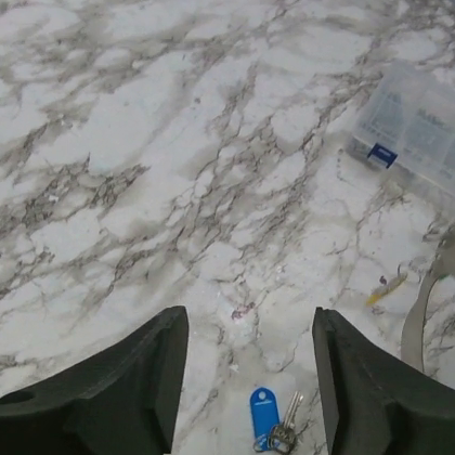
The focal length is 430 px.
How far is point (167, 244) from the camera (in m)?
0.39
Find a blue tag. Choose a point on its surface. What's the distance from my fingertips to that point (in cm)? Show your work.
Where the fingertips would meet: at (250, 319), depth ≈ 14.9 cm
Blue tag: at (262, 400), depth ≈ 35.1 cm
Ahead = object depth − fingertip depth = 35.1 − 14.9 = 20.2 cm
Right of the fingertips ≈ 0.1 cm
Down from the fingertips ≈ 9.3 cm
Distance = √(ahead² + right² + down²) = √(20.2² + 0.1² + 9.3²) = 22.2 cm
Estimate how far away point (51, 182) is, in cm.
38.9
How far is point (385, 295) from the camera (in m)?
0.42
